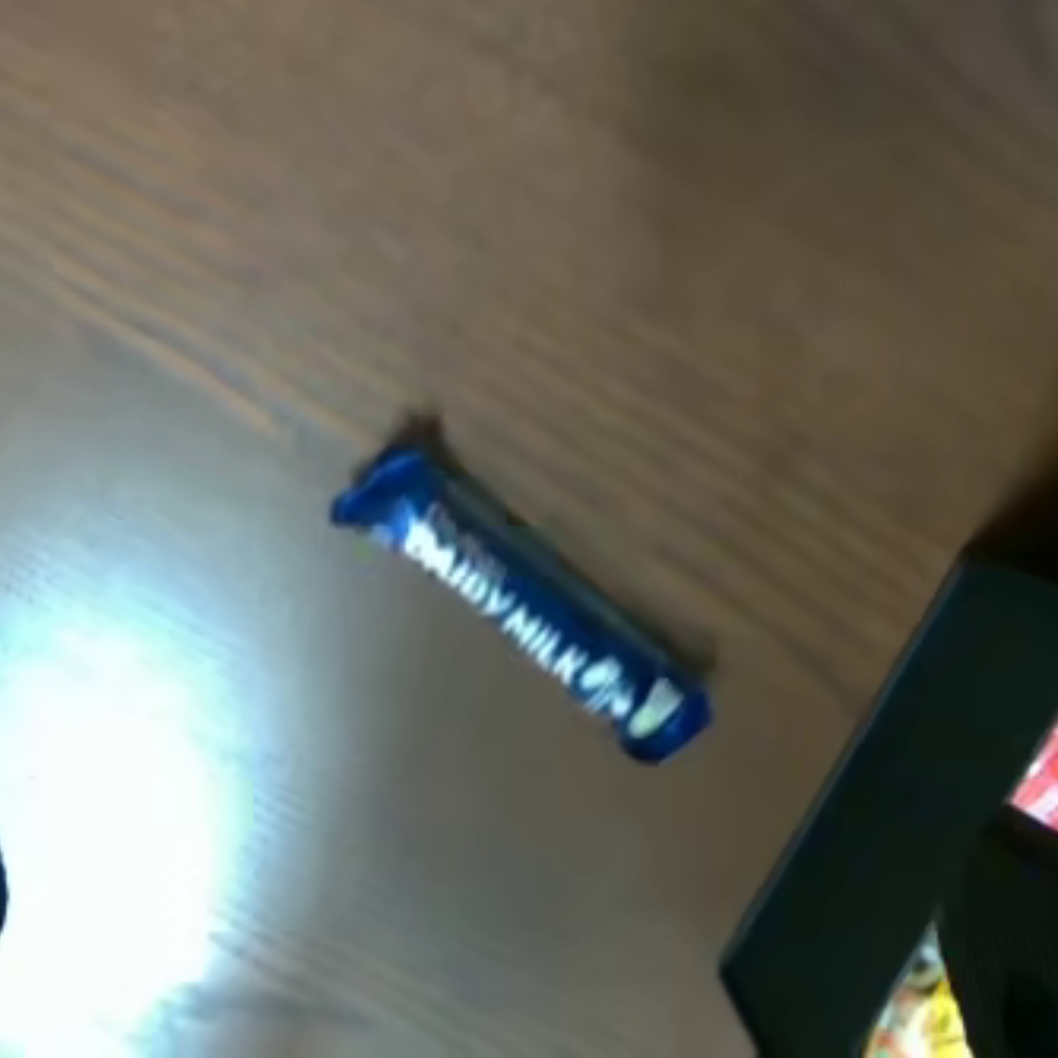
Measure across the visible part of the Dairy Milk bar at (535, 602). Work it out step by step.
Physical size ~ 14.5 cm
Endpoints: (366, 468), (701, 734)
Apparent size = sqrt((701 - 366)**2 + (734 - 468)**2) = 428 px
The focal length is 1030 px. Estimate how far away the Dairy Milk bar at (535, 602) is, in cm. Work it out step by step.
Distance from the camera = focal length * physical size / apparent size = 1030 * 14.5 / 428 = 34.9 cm
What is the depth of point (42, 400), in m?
0.345
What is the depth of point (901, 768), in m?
0.343
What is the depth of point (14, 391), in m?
0.344
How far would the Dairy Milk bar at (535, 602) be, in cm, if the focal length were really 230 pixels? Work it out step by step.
Distance from the camera = focal length * physical size / apparent size = 230 * 14.5 / 428 = 7.8 cm
